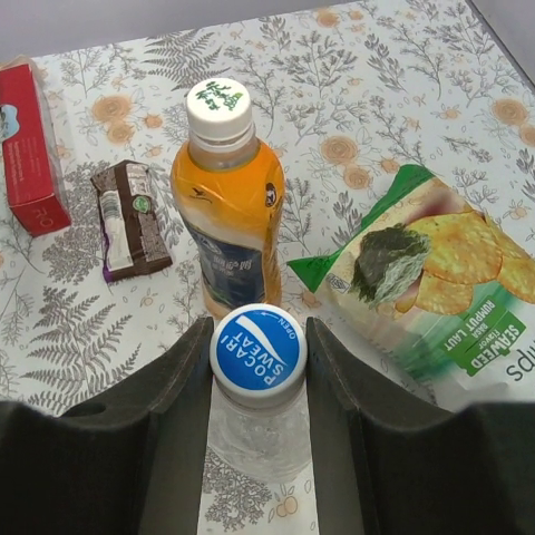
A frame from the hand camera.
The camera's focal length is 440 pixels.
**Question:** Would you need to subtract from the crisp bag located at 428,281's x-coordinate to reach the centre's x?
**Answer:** yes

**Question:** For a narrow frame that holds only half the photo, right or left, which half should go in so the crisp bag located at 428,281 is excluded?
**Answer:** left

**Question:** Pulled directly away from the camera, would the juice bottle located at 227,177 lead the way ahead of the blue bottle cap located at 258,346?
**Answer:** yes

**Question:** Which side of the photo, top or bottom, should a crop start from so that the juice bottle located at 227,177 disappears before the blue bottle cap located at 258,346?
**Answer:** top

